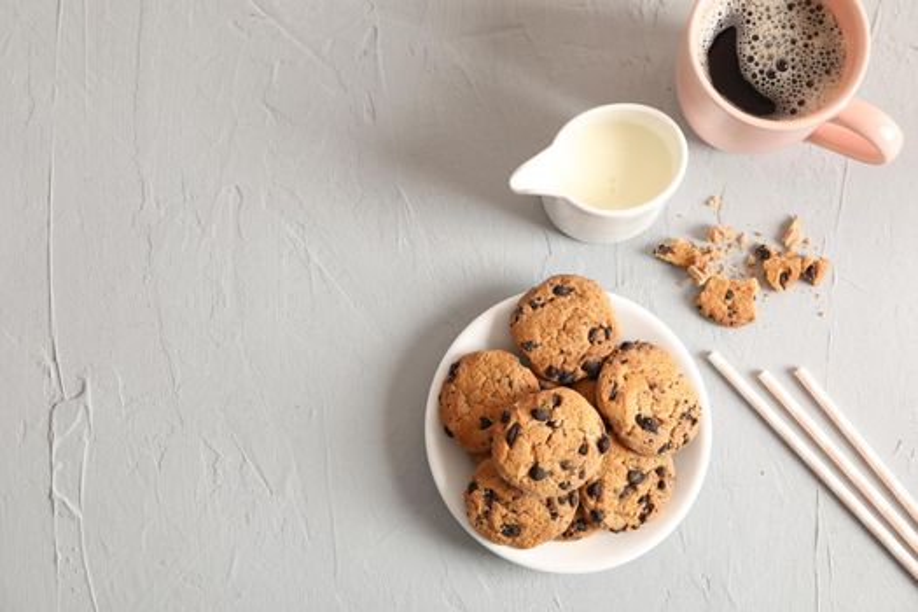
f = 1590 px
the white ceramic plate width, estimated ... 14.2 centimetres.
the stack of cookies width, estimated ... 13.0 centimetres.
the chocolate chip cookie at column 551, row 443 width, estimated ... 5.5 centimetres.
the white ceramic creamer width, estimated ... 8.8 centimetres.
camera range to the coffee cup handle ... 76.6 centimetres.
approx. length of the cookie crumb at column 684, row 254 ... 3.3 centimetres.
